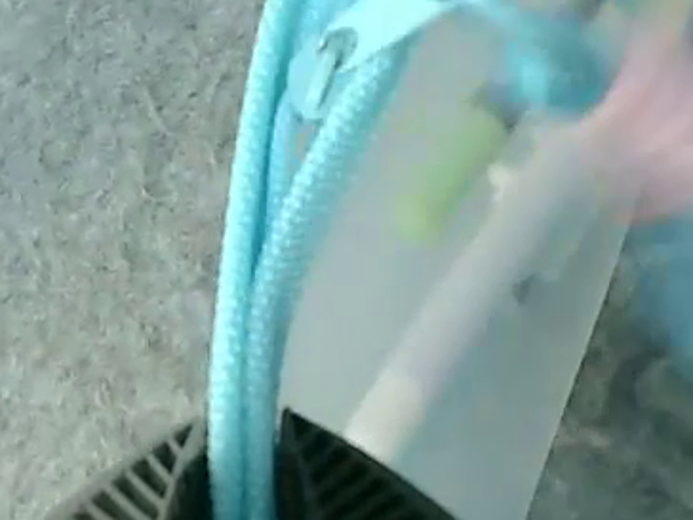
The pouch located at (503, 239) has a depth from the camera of 18.4 cm.
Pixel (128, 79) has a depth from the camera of 25.3 cm.
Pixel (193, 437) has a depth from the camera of 11.9 cm.
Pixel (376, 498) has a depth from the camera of 10.6 cm.
